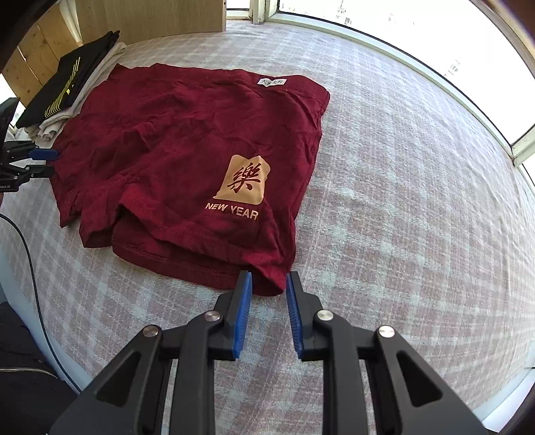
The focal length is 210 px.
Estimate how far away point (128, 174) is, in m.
0.154
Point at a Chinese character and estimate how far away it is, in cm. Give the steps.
Position in the image: (243, 179)
Endpoints: (233, 190), (261, 164)
Apparent size = √((261 - 233)² + (190 - 164)²) = 38 px
True size ≈ 2.9 cm
Depth = focal length · true size / apparent size = 210 · 2.9 / 38 = 16.0 cm
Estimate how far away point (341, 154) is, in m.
0.178
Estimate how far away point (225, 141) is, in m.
0.162
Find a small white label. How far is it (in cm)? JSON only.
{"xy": [275, 82], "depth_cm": 19.4}
